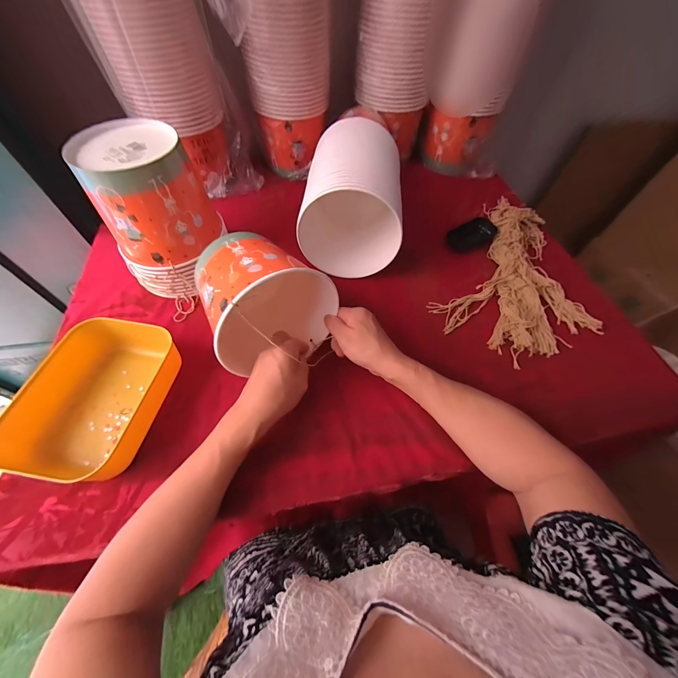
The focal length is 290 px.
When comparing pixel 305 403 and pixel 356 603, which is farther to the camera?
pixel 305 403

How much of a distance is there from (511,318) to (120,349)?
59.3 centimetres

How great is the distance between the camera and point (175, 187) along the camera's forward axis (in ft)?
1.215

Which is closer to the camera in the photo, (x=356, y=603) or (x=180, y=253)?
(x=356, y=603)

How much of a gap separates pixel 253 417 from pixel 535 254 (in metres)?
0.595

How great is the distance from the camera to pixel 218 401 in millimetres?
396

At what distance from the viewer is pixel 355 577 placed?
0.270 metres

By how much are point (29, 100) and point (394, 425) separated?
2.361 feet

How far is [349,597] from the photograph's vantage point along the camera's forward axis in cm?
25.0

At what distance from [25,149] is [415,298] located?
2.164 feet

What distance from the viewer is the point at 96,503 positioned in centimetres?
32.4

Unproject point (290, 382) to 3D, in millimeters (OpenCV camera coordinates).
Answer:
(-55, 48, 322)

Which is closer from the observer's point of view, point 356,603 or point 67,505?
point 356,603

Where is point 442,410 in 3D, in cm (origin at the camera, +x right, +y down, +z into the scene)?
(12.2, 8.4, 33.7)

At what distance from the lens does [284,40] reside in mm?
480

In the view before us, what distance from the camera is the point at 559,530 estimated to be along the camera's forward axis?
0.802 feet

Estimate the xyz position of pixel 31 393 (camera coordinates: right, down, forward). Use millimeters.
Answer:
(-362, 64, 337)

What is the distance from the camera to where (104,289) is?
0.498 meters

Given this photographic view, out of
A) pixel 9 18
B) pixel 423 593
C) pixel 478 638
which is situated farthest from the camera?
pixel 9 18

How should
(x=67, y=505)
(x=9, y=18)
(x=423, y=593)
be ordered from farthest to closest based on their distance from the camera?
(x=9, y=18), (x=67, y=505), (x=423, y=593)

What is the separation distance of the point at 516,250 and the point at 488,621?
0.530 meters

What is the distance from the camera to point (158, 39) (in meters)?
0.418

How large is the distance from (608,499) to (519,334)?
235 millimetres
